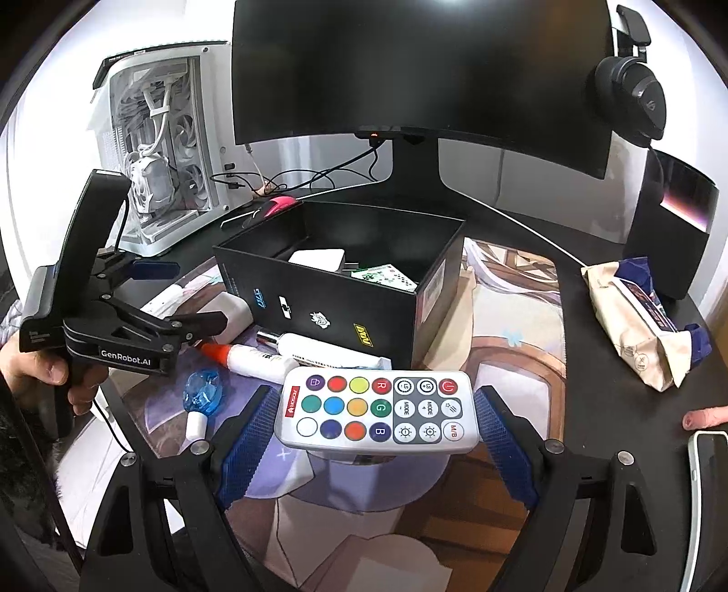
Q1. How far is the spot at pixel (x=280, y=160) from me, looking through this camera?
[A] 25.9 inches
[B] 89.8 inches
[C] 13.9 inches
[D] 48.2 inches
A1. [A] 25.9 inches

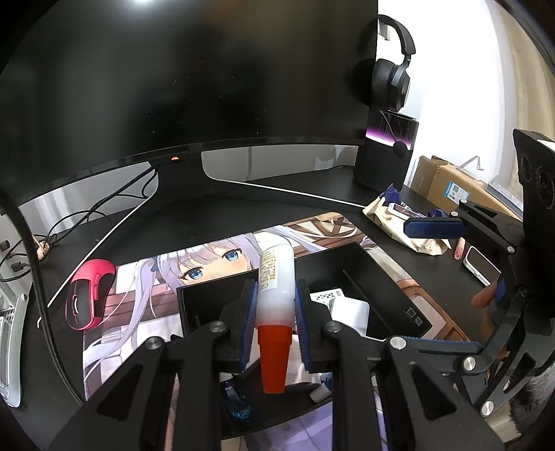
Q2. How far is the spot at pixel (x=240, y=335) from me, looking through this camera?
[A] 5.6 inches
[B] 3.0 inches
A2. [B] 3.0 inches

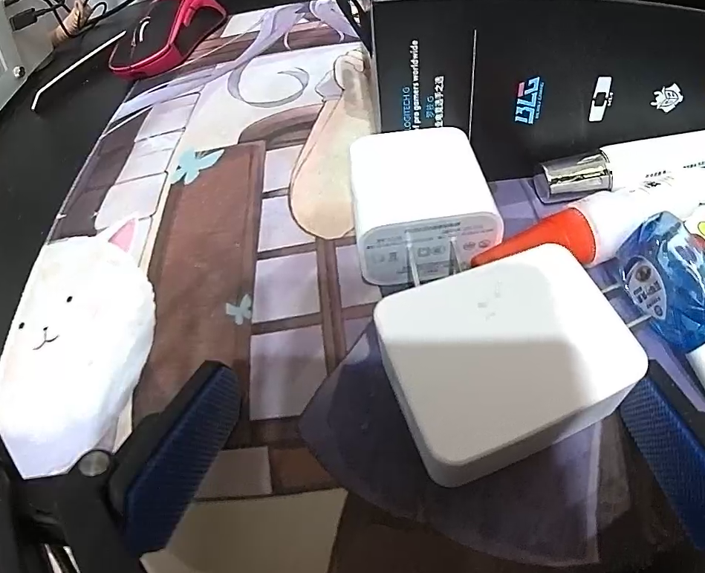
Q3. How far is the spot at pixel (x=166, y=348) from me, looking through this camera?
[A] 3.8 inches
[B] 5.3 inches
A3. [B] 5.3 inches

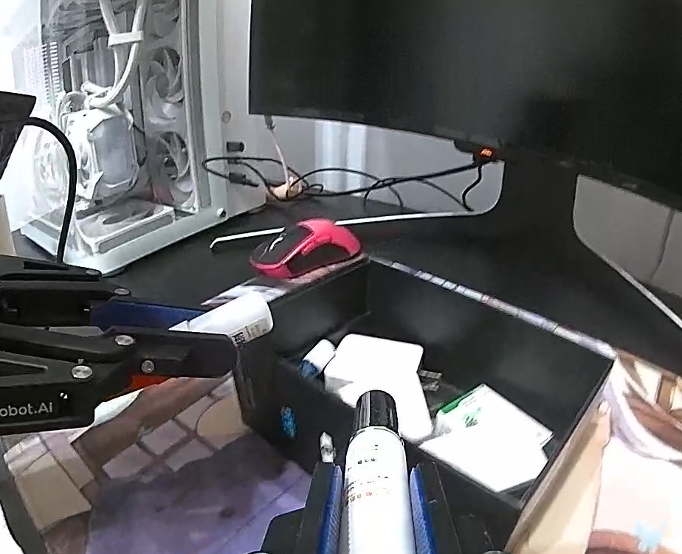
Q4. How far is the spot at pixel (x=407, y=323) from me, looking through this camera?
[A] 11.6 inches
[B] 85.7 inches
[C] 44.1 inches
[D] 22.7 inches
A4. [A] 11.6 inches

